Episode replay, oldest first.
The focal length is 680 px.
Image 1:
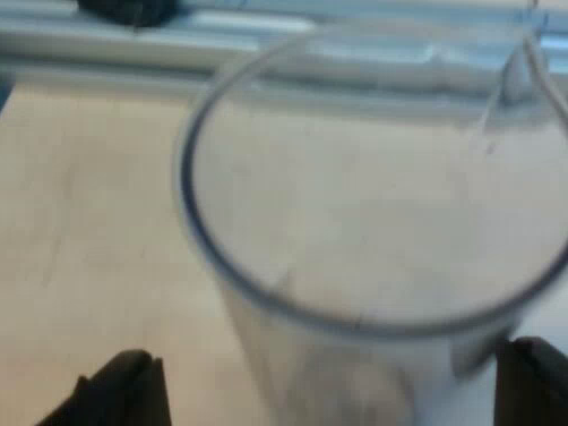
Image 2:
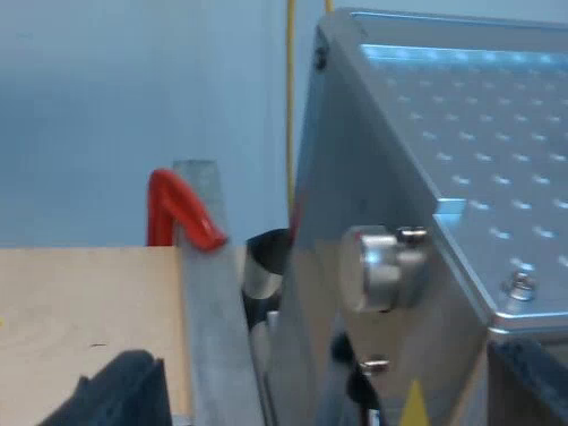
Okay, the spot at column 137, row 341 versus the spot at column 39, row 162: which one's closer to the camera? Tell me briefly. The nearer one is the spot at column 137, row 341.
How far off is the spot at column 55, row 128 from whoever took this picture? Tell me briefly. Close to 1194 mm.
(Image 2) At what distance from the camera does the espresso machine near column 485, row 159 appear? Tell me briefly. Its depth is about 282 mm.
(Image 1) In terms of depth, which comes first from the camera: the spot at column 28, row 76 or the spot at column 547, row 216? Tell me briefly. The spot at column 547, row 216 is closer.
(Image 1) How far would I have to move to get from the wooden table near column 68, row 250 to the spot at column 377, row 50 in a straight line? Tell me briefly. 115 mm
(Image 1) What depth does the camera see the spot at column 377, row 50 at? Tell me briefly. Roughly 223 mm.
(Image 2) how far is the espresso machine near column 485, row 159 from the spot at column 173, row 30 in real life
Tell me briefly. Straight line: 934 mm.
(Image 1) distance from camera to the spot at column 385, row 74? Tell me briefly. 226 mm or so.
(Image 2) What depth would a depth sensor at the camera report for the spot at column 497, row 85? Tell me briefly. The camera is 347 mm from the spot at column 497, row 85.
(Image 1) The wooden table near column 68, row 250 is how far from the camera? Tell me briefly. Estimated at 211 mm.
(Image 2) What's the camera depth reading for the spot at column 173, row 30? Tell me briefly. It's about 1137 mm away.
